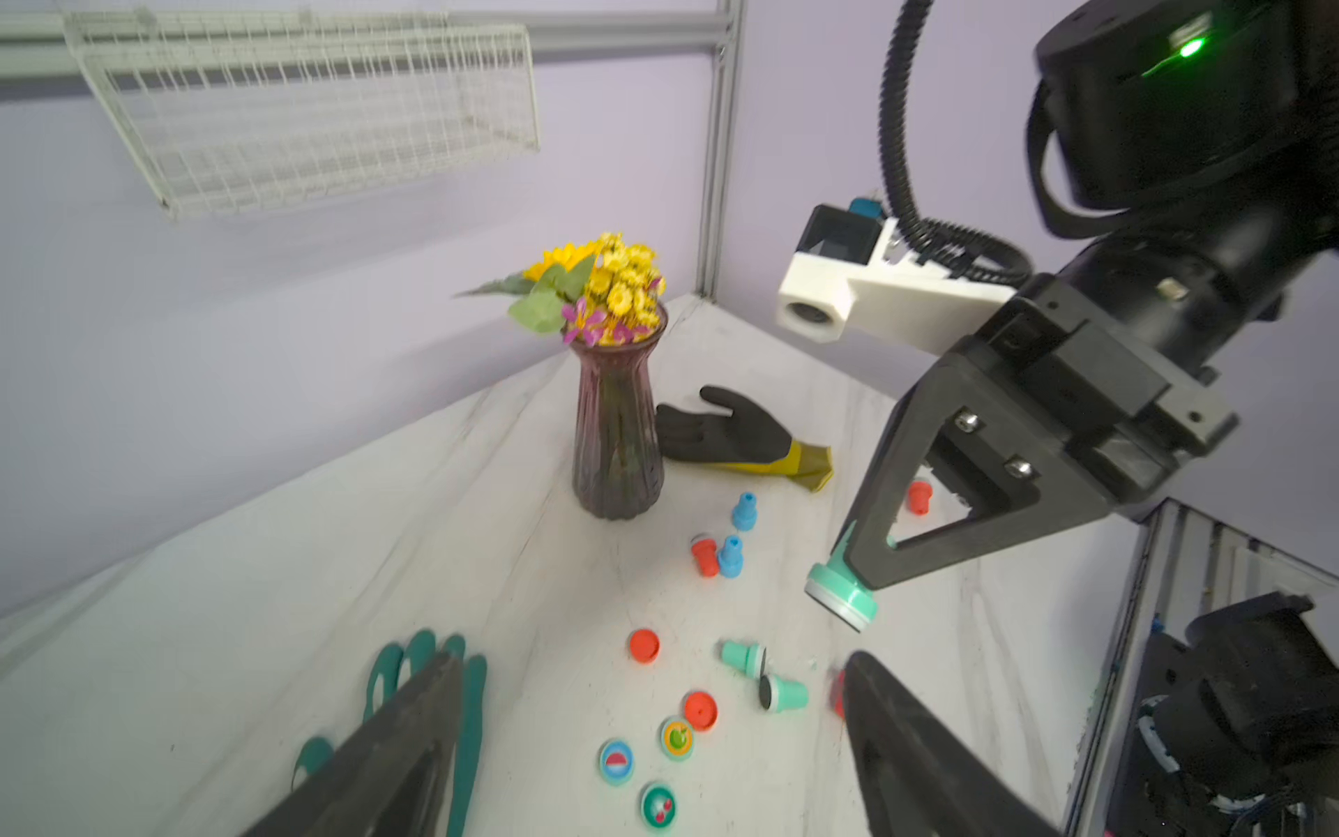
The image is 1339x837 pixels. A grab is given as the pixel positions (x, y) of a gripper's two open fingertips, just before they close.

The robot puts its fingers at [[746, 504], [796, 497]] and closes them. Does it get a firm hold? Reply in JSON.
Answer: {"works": false, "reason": "finger_hits_object"}

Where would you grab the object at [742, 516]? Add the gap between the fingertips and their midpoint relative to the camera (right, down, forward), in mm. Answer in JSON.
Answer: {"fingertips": [[724, 513], [764, 525]], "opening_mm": 44, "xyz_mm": [93, 109, 513]}

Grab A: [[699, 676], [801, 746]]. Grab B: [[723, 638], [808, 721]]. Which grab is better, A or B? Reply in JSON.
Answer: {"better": "B", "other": "slips"}

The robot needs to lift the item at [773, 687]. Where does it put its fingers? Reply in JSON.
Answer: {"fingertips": [[716, 647], [812, 715]]}

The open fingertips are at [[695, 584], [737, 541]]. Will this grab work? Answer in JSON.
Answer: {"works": false, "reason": "blocked"}

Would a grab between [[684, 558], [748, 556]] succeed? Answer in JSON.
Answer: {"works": true}

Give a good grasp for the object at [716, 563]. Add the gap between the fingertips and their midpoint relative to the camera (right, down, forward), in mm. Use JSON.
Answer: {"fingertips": [[675, 563], [758, 559]], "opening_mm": 85, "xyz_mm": [59, 140, 474]}

